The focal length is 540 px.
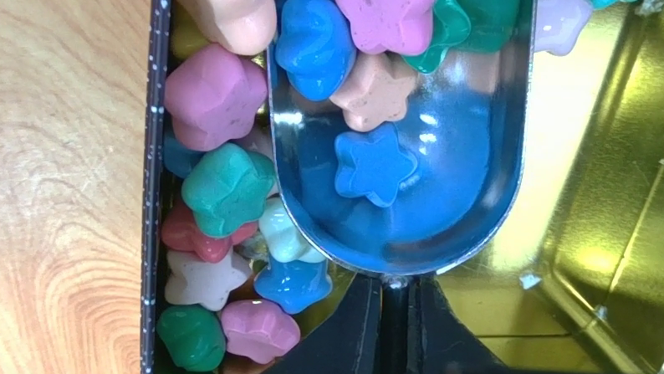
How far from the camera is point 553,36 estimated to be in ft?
0.46

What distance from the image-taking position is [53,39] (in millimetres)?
140

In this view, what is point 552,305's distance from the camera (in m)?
0.20

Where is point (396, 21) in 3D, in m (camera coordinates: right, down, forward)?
(0.014, -0.034, 0.111)

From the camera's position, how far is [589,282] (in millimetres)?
194

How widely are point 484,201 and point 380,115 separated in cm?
3.0

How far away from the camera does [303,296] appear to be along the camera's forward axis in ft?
0.52

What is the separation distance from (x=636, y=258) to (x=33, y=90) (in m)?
0.19

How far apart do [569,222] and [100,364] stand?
0.17 m

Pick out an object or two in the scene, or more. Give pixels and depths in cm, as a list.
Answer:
- tin (620, 151): 18.1 cm
- candies (380, 0): 11.1 cm
- scoop (431, 201): 11.8 cm

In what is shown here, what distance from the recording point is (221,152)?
0.12 meters

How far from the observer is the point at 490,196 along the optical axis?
0.384 feet

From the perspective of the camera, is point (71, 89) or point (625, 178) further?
point (625, 178)

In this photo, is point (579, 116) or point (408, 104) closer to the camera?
point (408, 104)

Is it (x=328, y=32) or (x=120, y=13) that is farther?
(x=120, y=13)

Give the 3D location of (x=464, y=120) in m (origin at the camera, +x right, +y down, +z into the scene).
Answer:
(0.030, -0.015, 0.119)

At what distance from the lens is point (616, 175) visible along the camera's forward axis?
0.18 m

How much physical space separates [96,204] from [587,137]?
16.1cm
